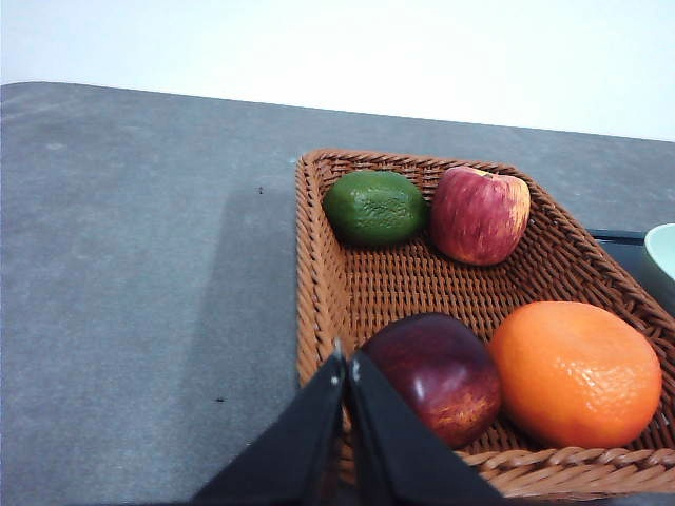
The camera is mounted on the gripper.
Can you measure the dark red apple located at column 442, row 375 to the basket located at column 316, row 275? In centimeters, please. 8 centimeters
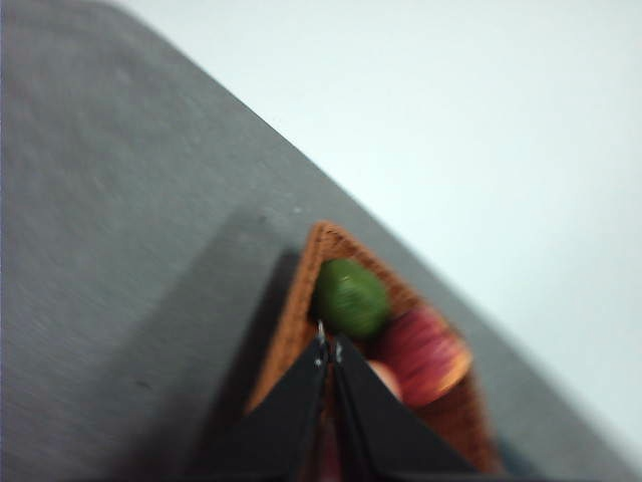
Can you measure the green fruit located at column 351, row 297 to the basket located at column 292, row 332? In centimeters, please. 11 centimeters
